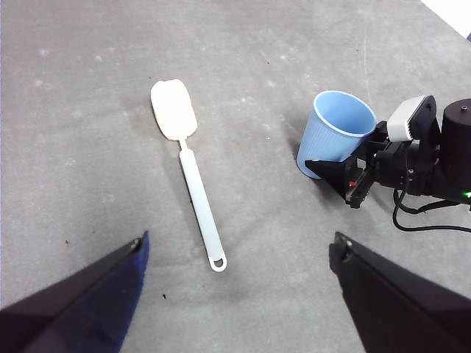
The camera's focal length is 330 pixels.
For alignment with the cup brush, what lateral step should the arm take? Tell me briefly.
Answer:
Probably 2.6 inches left.
